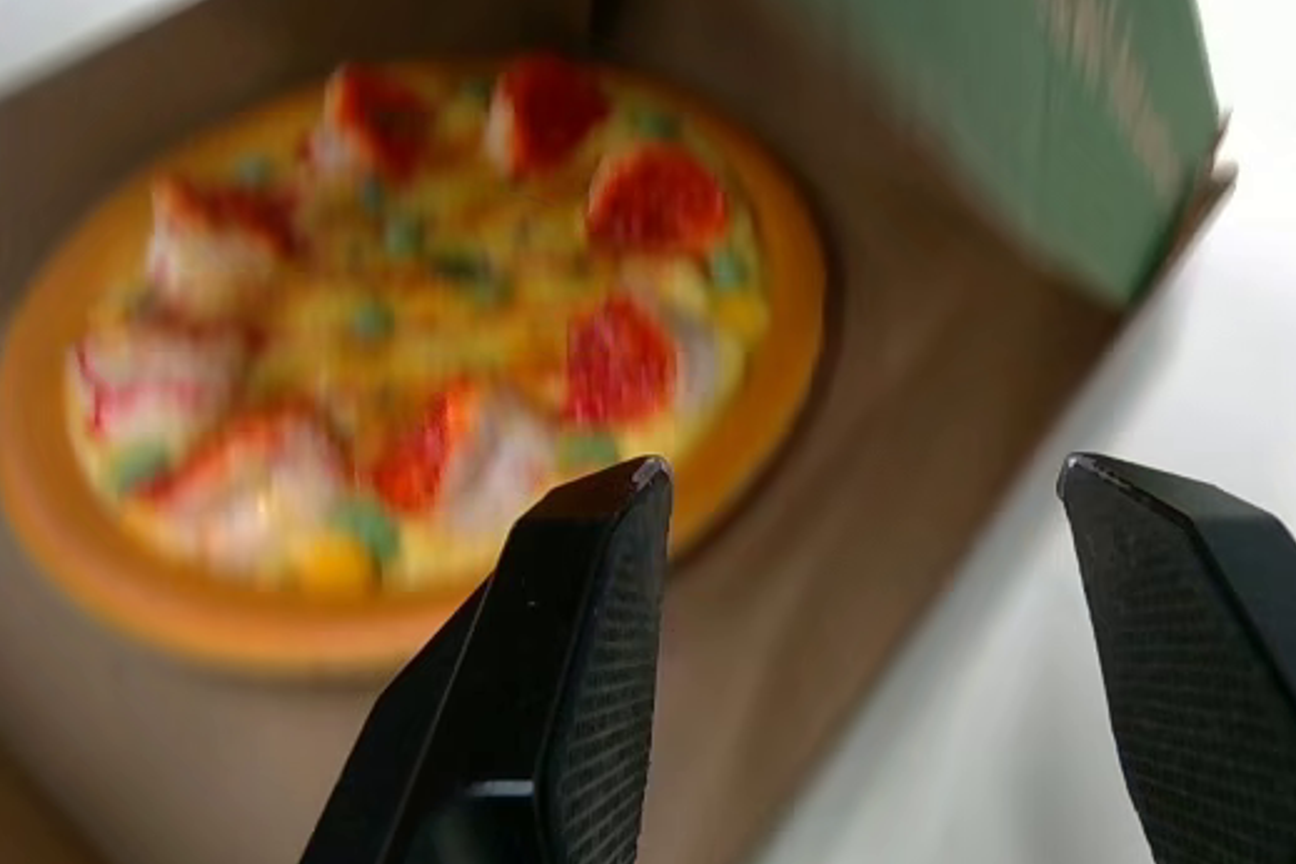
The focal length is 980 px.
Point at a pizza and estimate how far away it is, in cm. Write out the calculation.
Position in the image: (435, 290)
Opposite edges: (76, 451), (776, 178)
Size in pixels = sqrt((776 - 76)^2 + (451 - 178)^2) = 751 px
True size: about 14.8 cm
Depth = focal length * true size / size in pixels = 980 * 14.8 / 751 = 19.3 cm
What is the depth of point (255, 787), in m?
0.160
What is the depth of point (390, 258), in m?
0.210
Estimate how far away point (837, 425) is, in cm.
20.3
